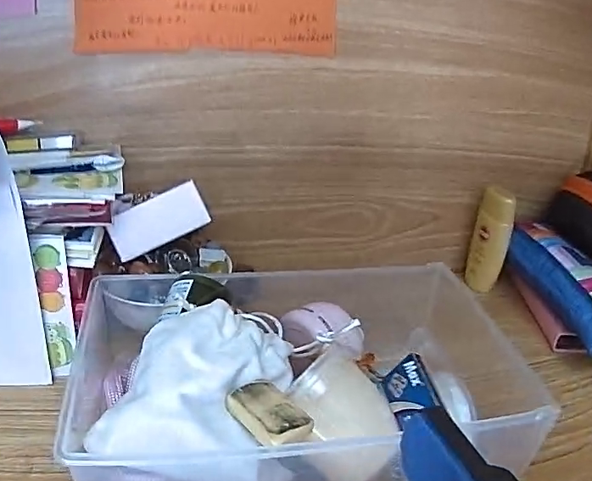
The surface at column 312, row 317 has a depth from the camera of 329 millimeters.
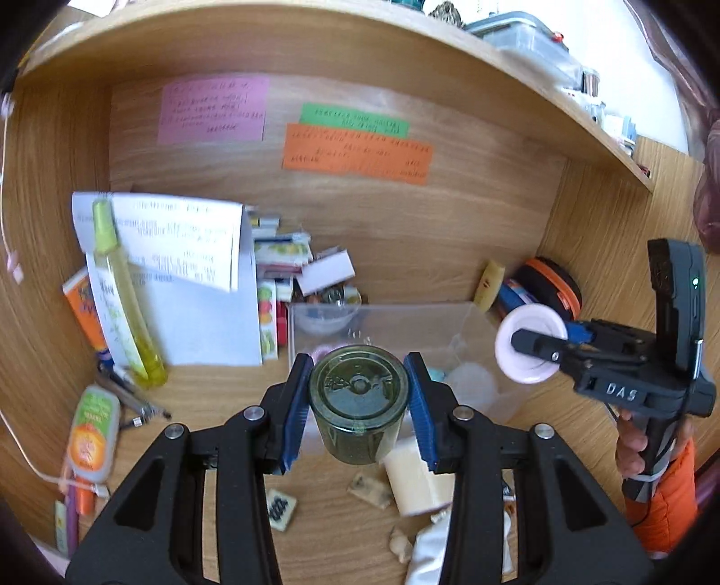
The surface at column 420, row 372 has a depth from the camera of 104 millimeters.
